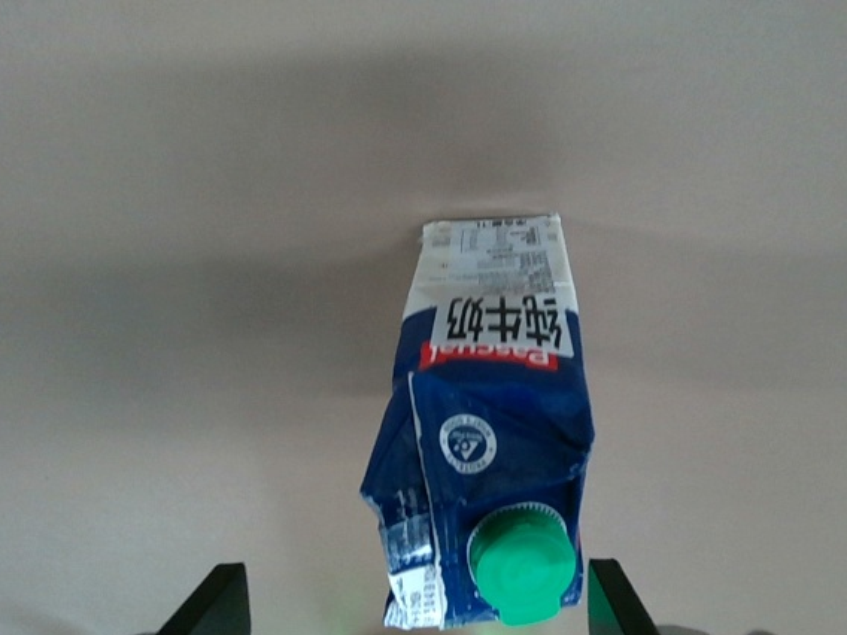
width (the cap at pixel (521, 550)): 2.9 cm.
